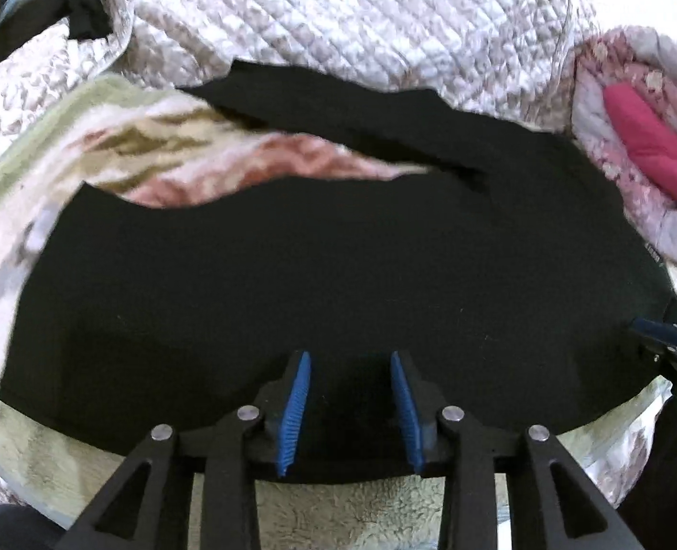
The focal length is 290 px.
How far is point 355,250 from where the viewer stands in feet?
0.532

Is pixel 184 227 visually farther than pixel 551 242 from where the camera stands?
No

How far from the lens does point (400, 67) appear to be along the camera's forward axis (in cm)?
36.1

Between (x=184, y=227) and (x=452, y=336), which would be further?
(x=184, y=227)

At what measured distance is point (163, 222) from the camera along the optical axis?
0.160 meters

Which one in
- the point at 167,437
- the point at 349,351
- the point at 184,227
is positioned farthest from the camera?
the point at 184,227

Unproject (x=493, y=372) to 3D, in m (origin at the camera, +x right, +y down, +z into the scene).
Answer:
(0.077, 0.049, 0.126)

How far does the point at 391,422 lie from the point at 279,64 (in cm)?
42.1

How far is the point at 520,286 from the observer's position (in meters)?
0.160

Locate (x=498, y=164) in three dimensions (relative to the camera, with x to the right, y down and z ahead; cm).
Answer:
(15.7, -11.0, 24.4)

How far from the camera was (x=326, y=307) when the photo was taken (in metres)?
0.139

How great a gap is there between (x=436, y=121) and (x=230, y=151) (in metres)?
0.207

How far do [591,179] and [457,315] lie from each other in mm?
335

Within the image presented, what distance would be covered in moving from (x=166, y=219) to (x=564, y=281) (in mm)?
278

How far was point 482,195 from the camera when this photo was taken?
0.701ft

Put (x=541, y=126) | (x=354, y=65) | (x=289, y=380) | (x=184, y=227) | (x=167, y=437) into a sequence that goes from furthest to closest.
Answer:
(x=541, y=126) → (x=354, y=65) → (x=184, y=227) → (x=289, y=380) → (x=167, y=437)

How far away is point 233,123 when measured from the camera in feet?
0.867

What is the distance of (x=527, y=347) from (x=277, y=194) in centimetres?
18.1

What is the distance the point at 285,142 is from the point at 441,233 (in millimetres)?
159

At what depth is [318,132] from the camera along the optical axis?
0.251 metres

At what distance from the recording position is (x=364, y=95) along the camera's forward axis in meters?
0.289

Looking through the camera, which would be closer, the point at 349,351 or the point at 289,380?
the point at 289,380

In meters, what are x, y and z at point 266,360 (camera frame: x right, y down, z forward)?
(-0.032, 0.037, 0.121)
